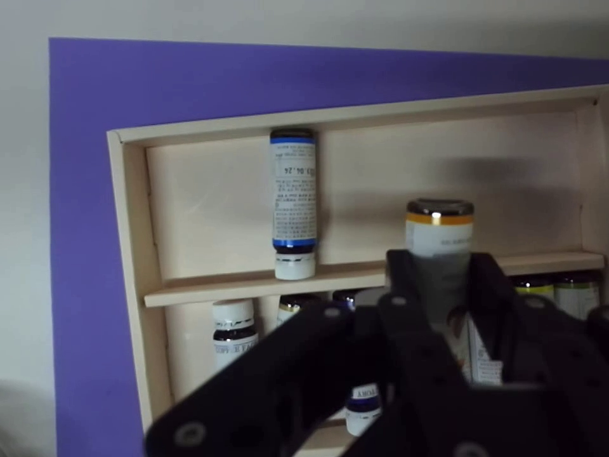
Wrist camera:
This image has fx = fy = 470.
Planning a pinch grasp on the single blue-banded bottle at (294, 196): how wide is it? 22 millimetres
real length of the single blue-banded bottle at (294, 196)? 78 millimetres
Checking: how far is the small bottle at (439, 238) from the single blue-banded bottle at (294, 196)? 101 millimetres
What's the depth of the small bottle at (439, 238) in this frame? 161 millimetres
